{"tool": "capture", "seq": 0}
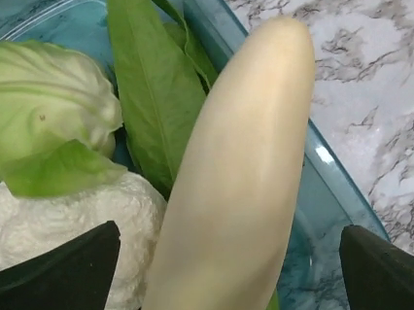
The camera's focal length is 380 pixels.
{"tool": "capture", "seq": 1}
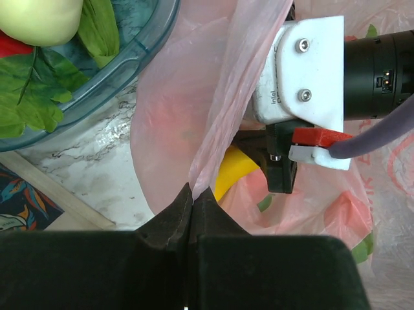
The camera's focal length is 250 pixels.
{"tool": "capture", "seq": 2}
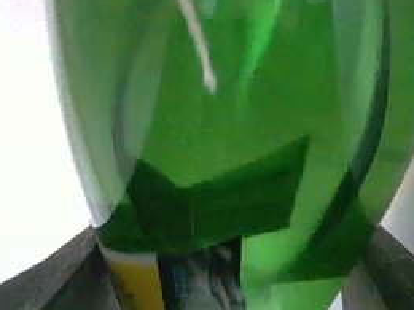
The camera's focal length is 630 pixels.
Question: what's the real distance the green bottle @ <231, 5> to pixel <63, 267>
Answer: roughly 5.3 cm

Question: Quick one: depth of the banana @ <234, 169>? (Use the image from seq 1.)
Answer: roughly 28.1 cm

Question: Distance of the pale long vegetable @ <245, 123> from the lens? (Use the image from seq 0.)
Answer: roughly 15.9 cm

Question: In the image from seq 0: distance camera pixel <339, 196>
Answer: roughly 20.8 cm

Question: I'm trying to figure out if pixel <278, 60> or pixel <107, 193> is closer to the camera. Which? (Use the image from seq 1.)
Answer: pixel <278, 60>

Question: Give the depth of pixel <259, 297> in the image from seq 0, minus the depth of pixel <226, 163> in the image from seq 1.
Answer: -10.5 cm

